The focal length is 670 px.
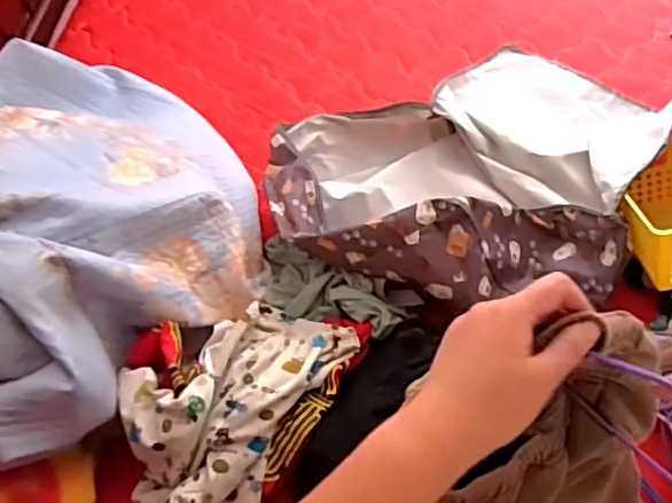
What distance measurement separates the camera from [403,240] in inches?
41.62

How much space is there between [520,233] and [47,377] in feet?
2.413

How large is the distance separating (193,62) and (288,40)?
222mm

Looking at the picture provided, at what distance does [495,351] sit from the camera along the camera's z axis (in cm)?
36.7

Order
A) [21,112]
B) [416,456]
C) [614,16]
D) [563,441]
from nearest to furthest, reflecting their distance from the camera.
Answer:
[416,456], [563,441], [21,112], [614,16]

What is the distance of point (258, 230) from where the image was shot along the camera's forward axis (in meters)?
1.284

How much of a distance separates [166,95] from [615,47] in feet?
3.133

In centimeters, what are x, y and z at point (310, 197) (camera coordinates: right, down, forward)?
(-4.0, -9.7, 121.0)

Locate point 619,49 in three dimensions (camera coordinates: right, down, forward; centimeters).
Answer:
(61.7, -44.0, 137.9)

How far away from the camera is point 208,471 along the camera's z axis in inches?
40.55

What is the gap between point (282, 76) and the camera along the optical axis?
5.033 ft

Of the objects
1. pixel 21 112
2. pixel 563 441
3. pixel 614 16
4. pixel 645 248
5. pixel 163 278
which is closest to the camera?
pixel 563 441

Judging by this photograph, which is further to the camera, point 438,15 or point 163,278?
point 438,15

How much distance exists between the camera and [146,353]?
1116 mm

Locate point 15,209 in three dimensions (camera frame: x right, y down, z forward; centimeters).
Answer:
(-44.9, -6.3, 104.5)

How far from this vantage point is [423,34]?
1.520 meters

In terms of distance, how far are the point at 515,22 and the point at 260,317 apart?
2.947 ft

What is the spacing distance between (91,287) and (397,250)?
1.507 ft

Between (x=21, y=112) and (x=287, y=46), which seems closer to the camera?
(x=21, y=112)

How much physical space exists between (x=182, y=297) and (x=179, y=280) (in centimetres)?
5.2

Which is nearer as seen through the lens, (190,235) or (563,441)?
(563,441)

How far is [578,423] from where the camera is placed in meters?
0.476

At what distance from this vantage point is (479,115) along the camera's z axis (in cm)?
125.3
